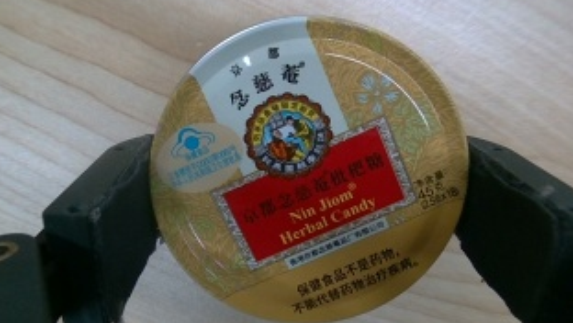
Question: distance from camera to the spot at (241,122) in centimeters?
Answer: roughly 7.7 cm

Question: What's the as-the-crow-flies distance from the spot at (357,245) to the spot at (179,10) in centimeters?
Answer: roughly 7.5 cm

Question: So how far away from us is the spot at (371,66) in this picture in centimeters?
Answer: roughly 7.6 cm

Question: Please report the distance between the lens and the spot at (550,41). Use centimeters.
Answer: roughly 11.1 cm

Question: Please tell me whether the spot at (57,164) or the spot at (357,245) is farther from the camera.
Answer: the spot at (57,164)

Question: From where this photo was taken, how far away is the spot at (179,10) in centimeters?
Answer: roughly 10.4 cm

